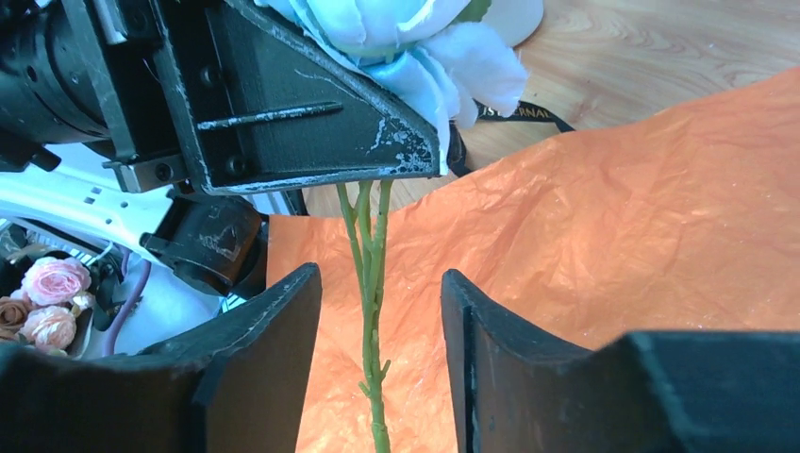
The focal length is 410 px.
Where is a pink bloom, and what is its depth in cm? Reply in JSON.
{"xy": [57, 278], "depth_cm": 61.1}
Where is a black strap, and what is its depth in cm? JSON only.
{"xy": [531, 113], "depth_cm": 40.2}
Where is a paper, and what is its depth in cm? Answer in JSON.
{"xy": [624, 230], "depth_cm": 30.4}
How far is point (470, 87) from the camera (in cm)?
11.9
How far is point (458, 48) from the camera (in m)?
0.11
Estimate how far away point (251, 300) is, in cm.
10.6
